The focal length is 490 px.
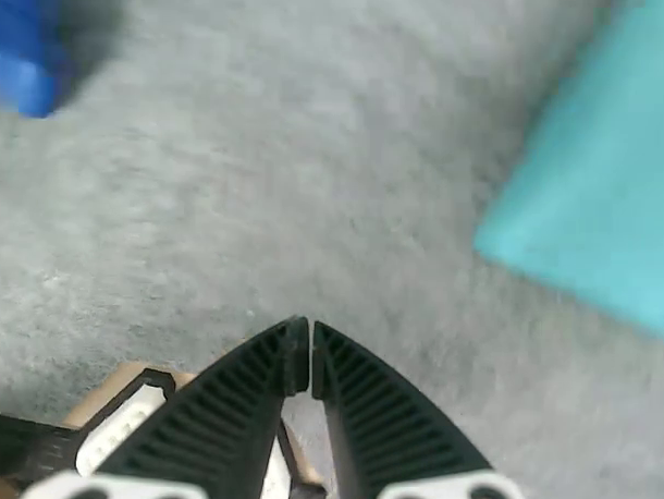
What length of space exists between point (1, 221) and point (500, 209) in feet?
0.723

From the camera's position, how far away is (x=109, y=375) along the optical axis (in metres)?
0.251

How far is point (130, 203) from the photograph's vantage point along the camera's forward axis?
8.54 inches

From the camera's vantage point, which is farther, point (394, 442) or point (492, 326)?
point (492, 326)

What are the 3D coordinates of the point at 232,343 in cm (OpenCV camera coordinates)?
(-4.9, 4.7, 24.4)

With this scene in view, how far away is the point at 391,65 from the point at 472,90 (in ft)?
0.114

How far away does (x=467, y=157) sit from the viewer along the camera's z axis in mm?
208

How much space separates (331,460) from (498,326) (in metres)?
0.117

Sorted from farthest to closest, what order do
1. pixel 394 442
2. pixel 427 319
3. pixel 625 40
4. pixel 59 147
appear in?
1. pixel 427 319
2. pixel 59 147
3. pixel 625 40
4. pixel 394 442

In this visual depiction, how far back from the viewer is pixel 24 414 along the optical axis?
26.1 cm

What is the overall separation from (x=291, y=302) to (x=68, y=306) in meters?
0.106

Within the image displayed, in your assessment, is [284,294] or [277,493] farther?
[277,493]

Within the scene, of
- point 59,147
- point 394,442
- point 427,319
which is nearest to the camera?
point 394,442

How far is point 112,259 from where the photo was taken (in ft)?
0.745

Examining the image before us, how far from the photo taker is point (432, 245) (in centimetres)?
22.3

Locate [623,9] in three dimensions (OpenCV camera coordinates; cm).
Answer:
(10.9, -9.0, 18.1)

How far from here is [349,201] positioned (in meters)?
0.215

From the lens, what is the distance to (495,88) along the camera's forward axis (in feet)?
0.648

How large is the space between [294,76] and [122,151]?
79mm

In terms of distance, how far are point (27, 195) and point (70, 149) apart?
0.098 feet

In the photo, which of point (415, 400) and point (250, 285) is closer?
point (415, 400)

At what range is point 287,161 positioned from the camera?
20.9 cm

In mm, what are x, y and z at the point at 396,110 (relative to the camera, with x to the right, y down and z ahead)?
(27, -57, 201)
